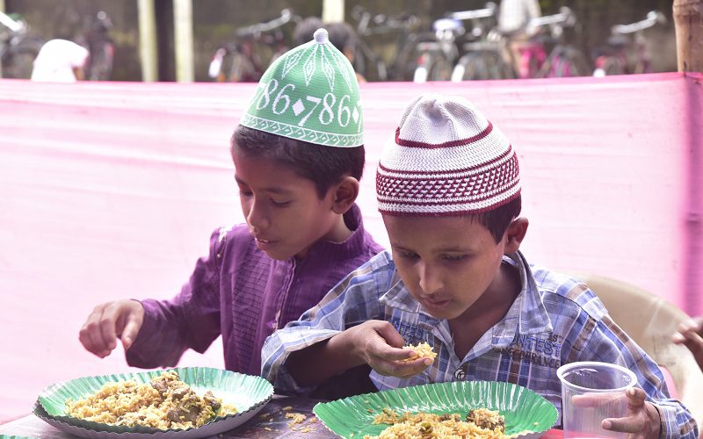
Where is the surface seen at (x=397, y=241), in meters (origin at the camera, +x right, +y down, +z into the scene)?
(0.10, 0.05, 1.89)

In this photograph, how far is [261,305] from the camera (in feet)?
8.57

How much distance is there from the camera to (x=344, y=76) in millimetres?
2359

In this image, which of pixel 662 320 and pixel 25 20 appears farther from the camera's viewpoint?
pixel 25 20

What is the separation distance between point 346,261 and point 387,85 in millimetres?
1137

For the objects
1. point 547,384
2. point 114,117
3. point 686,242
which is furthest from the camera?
point 114,117

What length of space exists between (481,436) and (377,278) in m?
0.69

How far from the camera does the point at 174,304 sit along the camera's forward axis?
8.91ft

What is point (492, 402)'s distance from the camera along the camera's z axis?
6.07 feet

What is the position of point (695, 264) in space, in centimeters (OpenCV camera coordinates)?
(122, 16, 307)

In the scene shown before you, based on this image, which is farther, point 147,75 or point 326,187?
point 147,75

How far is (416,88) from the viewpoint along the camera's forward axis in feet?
11.2

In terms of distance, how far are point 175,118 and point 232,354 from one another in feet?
4.59

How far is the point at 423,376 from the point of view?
2133 mm

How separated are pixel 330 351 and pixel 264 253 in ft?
2.29

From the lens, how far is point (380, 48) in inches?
532

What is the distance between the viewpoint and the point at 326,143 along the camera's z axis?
2328 millimetres

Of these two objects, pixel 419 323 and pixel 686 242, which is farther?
pixel 686 242

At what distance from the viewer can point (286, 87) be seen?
2.31 m

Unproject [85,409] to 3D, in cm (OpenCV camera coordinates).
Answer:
(-57, 41, 184)

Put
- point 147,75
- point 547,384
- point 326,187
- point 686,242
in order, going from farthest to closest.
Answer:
point 147,75 > point 686,242 > point 326,187 > point 547,384

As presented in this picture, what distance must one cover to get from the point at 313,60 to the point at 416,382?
90 centimetres

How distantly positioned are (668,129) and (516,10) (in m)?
9.70
